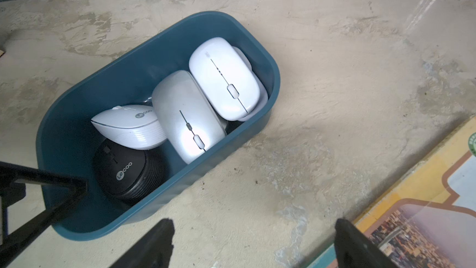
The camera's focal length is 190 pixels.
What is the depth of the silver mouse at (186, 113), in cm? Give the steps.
Actual size: about 5.6 cm
Edge pixels: (163, 129), (207, 101)
Size in the image = sqrt((207 - 163)^2 + (129 - 101)^2) = 52 px
Depth = focal length * actual size / size in the image = 190 * 5.6 / 52 = 20.5 cm
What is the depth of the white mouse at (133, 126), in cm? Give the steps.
Actual size: about 5.7 cm
Edge pixels: (108, 138), (156, 116)
Size in the image = sqrt((156 - 108)^2 + (138 - 116)^2) = 53 px
Depth = focal length * actual size / size in the image = 190 * 5.7 / 53 = 20.4 cm
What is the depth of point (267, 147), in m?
0.229
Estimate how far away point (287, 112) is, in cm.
24.4
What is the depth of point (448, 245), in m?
0.165
